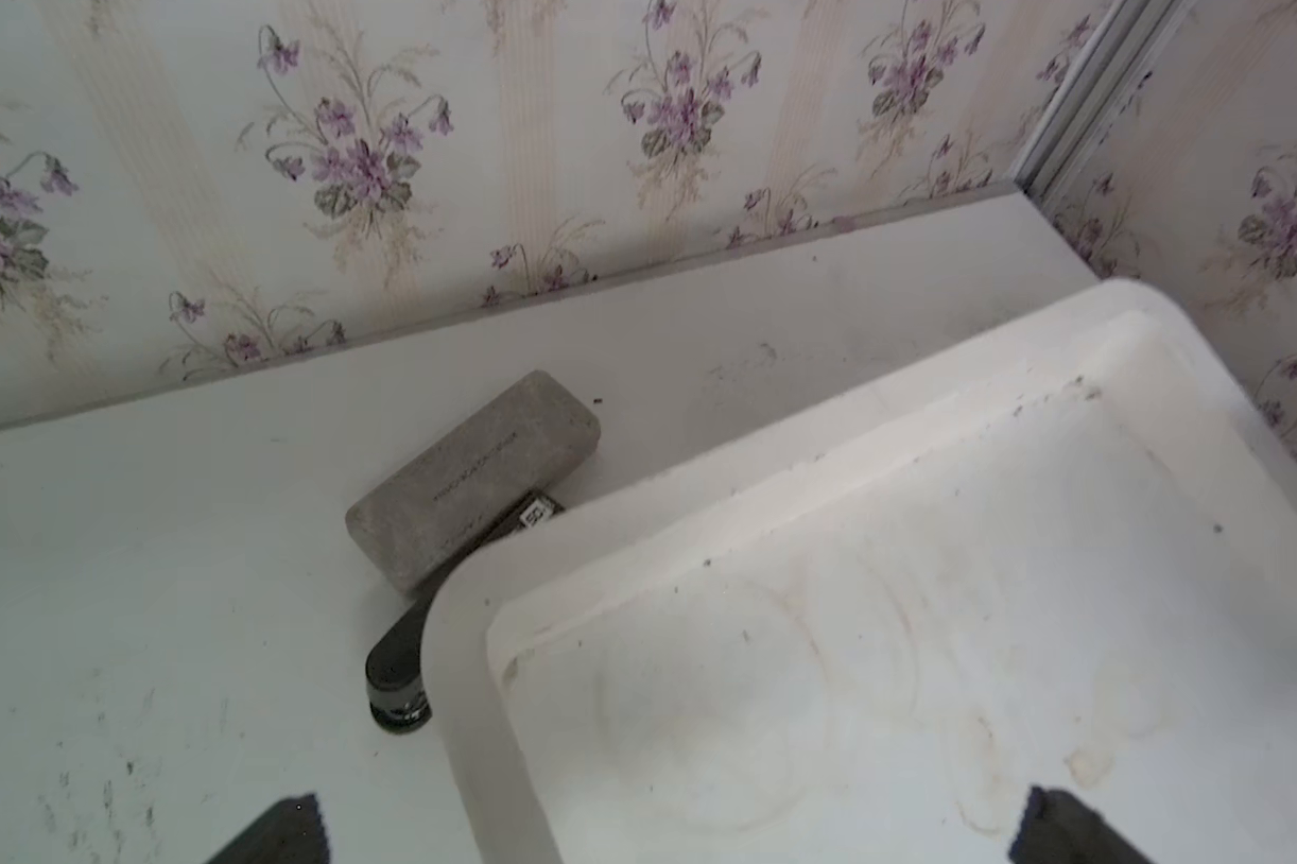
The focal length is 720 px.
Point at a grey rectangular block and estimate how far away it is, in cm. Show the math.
Pixel: (528, 438)
Endpoints: (370, 557), (577, 400)
Size in pixels = √((577 − 370)² + (557 − 400)²) = 260 px
Real size ≈ 16.0 cm
Depth = focal length × real size ÷ size in pixels = 720 × 16.0 ÷ 260 = 44.3 cm
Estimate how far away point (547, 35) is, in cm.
45.6
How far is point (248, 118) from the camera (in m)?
0.42
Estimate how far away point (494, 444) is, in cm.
46.8
